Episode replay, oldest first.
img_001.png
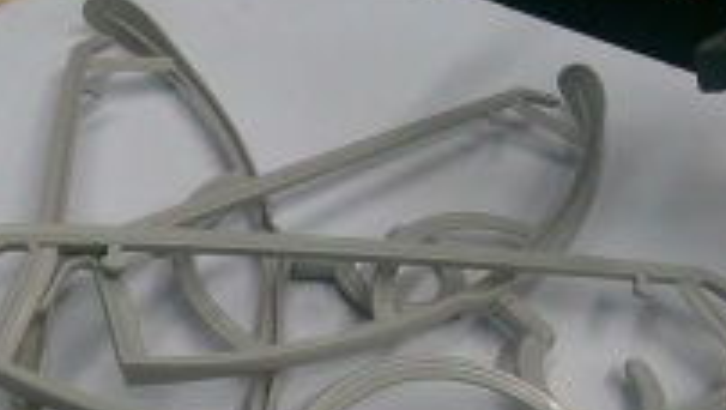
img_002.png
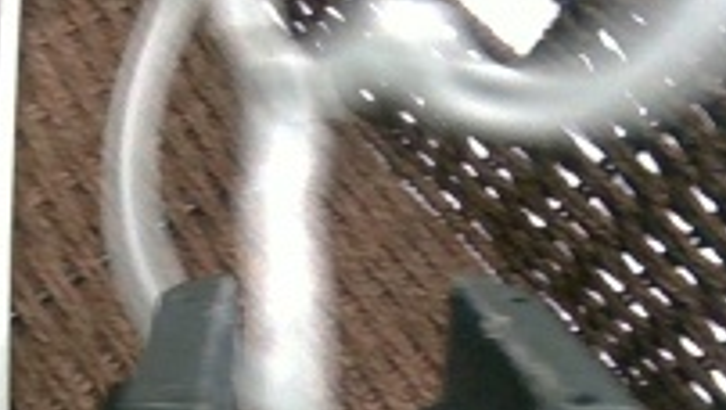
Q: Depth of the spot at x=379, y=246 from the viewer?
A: roughly 250 millimetres
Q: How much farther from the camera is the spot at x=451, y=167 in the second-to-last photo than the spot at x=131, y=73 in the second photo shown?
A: 193 millimetres
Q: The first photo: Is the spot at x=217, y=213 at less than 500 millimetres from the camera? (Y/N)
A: Y
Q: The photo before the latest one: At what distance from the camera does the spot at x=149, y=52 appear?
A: roughly 461 millimetres
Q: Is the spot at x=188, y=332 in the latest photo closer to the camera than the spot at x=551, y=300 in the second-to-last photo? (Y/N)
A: Y
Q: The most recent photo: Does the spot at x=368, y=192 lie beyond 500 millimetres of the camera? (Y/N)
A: N
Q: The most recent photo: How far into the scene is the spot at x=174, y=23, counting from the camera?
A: roughly 271 millimetres
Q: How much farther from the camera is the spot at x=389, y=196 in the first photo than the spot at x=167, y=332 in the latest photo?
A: 329 millimetres
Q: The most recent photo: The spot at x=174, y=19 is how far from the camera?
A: roughly 272 millimetres
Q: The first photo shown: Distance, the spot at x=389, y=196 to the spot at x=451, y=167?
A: roughly 50 millimetres
